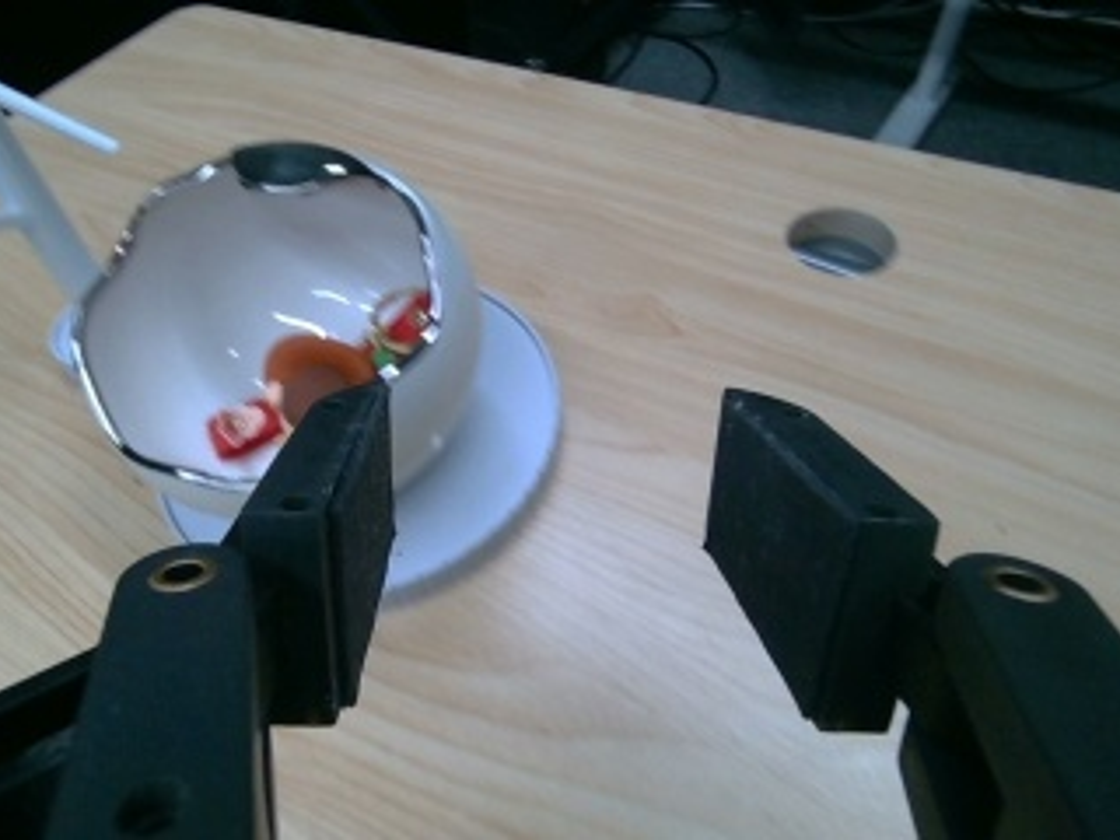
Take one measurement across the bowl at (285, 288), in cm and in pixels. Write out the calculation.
True size: about 13.4 cm
Opposite edges: (74, 361), (473, 288)
Size in the image = sqrt((473 - 74)^2 + (361 - 288)^2) = 406 px
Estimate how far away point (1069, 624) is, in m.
0.061
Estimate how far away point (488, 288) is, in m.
0.369
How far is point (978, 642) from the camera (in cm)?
6.1
